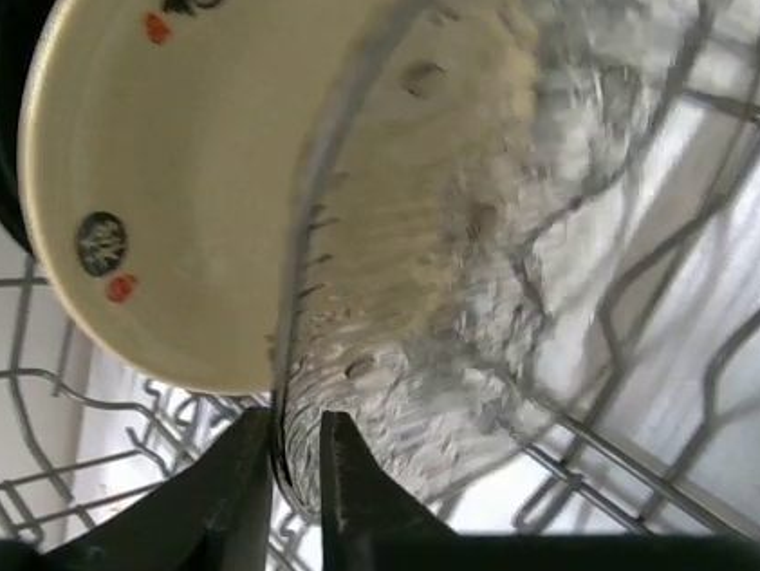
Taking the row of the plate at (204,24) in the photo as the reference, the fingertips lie below it.
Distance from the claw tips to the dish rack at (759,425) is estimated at 0.132 m.
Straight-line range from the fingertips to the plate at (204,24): 0.098 m.
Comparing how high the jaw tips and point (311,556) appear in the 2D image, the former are higher.
